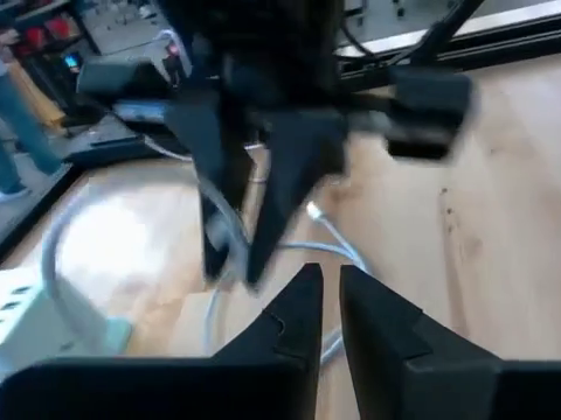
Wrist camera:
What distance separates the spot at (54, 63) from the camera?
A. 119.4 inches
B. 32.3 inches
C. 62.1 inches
A.
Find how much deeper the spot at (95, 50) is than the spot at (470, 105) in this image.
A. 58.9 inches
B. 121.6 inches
B.
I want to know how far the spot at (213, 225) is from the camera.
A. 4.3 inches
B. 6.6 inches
B.
